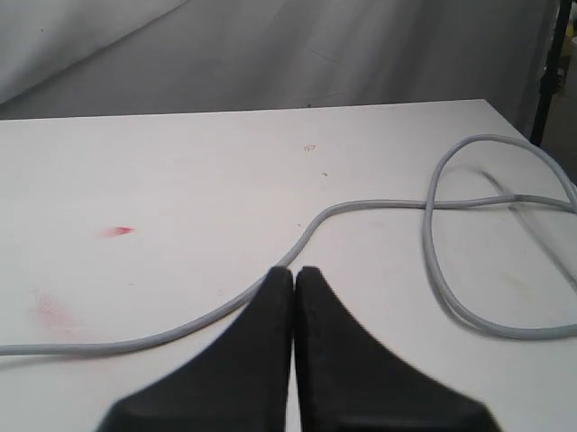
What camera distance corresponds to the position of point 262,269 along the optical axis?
1.262ft

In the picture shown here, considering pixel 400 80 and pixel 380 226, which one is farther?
pixel 400 80

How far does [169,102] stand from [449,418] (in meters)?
0.97

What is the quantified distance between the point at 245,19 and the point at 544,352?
2.467 ft

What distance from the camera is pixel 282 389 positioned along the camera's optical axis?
0.206ft

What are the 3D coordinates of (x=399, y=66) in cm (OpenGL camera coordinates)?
(22.5, 26.2, -89.4)

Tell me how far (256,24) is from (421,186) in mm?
535

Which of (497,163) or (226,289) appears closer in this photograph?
(226,289)

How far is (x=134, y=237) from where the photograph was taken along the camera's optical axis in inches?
16.86

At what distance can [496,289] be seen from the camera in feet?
1.18

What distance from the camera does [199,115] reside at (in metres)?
0.68

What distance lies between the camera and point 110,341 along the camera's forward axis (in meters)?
0.33

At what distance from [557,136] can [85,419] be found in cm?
95.2

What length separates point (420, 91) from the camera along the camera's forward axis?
0.93 meters

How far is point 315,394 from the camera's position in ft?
0.20

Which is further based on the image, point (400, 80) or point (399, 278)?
point (400, 80)

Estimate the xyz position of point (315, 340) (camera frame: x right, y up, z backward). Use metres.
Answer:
(0.005, -0.026, -0.079)

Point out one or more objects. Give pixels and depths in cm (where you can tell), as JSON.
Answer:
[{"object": "cord", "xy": [226, 310]}, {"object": "dark post", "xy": [545, 81], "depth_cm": 86.2}]
